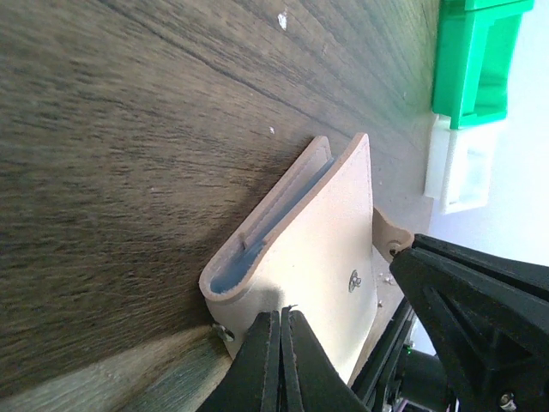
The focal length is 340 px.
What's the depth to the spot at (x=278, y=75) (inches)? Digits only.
3.8
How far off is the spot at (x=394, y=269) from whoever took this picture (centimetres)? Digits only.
13.9
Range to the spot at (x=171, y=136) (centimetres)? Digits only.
6.6
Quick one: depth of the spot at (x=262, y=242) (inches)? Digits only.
3.6
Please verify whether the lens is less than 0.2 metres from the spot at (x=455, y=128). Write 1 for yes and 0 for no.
0
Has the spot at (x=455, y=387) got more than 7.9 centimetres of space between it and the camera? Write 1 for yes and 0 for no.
1
